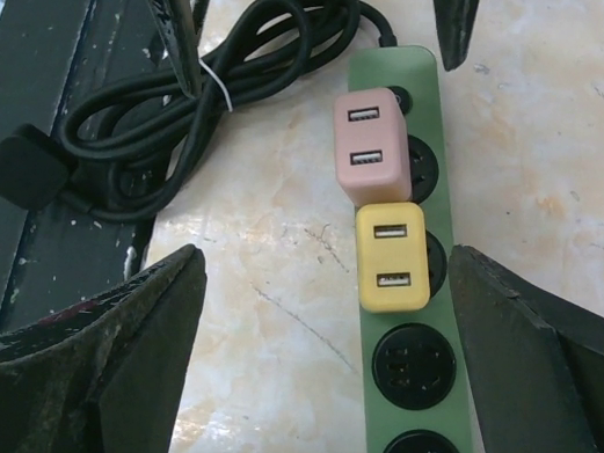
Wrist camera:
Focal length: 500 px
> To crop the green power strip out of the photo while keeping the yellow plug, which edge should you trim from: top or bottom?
Top
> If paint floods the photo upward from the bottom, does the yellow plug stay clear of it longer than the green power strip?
No
